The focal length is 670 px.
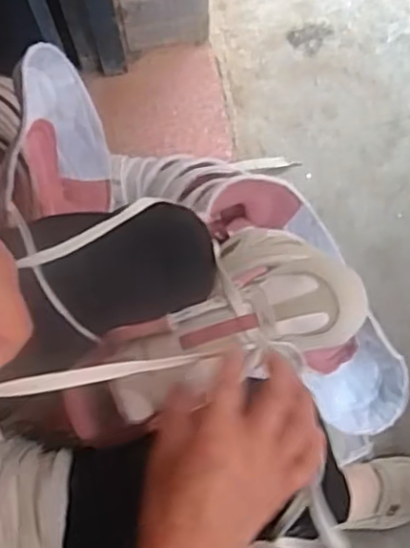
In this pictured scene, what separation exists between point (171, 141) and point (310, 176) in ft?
0.716

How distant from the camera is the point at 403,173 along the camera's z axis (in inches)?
40.89

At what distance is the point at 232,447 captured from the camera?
0.375 meters

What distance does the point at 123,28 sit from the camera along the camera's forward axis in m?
0.966

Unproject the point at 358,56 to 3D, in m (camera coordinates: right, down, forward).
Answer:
(0.258, -0.366, 1.095)

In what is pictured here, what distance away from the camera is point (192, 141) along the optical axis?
0.984 metres

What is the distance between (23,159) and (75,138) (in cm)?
7.1

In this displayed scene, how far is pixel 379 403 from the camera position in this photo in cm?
62.4

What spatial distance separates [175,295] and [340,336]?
135 millimetres

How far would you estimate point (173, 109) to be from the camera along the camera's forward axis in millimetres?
994

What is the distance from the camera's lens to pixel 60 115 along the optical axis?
65.7 centimetres

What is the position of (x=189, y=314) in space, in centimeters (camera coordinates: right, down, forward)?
(-1.0, 2.8, 47.5)

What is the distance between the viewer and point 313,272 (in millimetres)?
479

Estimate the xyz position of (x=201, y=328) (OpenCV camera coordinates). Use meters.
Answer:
(-0.002, 0.037, 0.467)

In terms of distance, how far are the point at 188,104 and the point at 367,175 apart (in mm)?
299

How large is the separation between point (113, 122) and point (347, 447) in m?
0.568

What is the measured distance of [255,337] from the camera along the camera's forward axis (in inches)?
18.38
